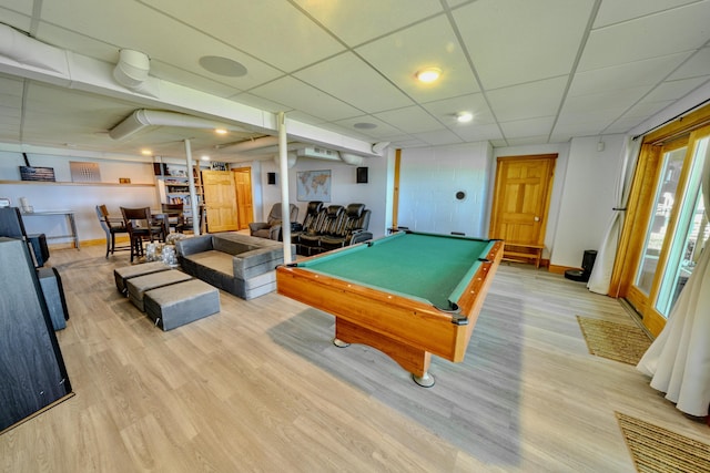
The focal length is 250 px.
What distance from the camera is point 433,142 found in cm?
468

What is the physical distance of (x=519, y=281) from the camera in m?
4.02

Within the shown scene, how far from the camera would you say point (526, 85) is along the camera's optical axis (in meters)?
2.18

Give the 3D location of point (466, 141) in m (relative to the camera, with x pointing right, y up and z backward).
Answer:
(2.03, 1.74, -4.50)

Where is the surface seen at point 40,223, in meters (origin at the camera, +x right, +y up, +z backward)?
(-7.15, 0.30, -5.62)

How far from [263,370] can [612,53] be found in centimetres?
338

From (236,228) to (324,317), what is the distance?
6986 millimetres

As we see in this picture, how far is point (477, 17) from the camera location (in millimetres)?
1354

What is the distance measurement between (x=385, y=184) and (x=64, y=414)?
502 centimetres

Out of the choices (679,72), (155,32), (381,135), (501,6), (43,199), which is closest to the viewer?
(501,6)

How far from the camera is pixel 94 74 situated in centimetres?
189

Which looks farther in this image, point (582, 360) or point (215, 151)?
point (215, 151)

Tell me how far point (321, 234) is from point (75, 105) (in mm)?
3977

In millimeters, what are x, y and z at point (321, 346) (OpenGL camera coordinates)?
(-316, -1027, -2311)

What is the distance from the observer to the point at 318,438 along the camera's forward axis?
4.81 feet

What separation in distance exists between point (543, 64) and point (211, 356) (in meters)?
3.51

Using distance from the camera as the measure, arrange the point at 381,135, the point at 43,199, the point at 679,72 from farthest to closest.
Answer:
the point at 43,199
the point at 381,135
the point at 679,72

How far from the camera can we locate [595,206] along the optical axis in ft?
13.5

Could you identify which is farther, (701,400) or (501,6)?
(701,400)

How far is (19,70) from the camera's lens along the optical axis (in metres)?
1.66

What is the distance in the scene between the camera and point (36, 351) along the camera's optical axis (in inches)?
61.8

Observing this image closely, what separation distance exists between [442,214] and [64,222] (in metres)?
8.75
